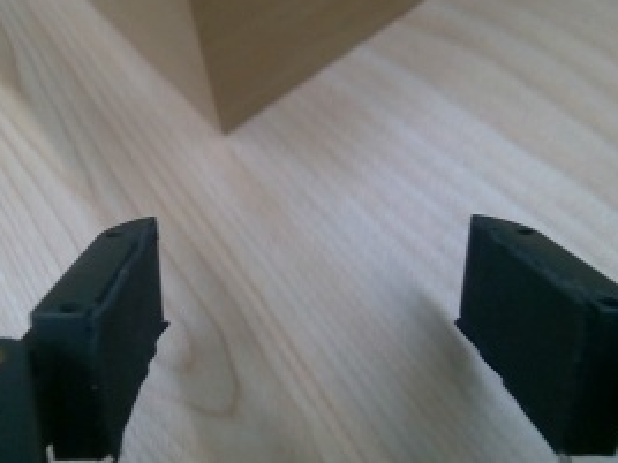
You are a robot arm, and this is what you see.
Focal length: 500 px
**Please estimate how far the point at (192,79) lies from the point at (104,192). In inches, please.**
1.5 inches

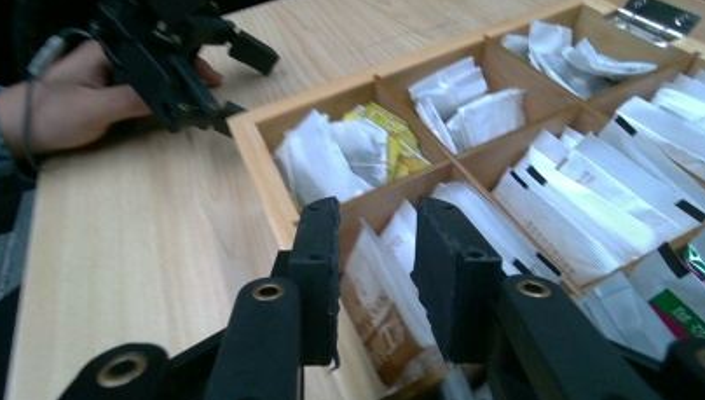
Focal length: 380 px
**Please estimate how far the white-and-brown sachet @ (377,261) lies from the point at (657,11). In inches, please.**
8.1 inches

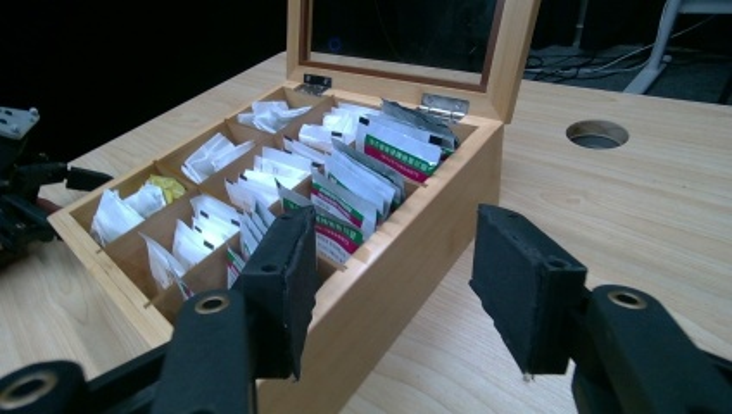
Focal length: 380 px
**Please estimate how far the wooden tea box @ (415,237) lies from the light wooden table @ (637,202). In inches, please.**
7.3 inches

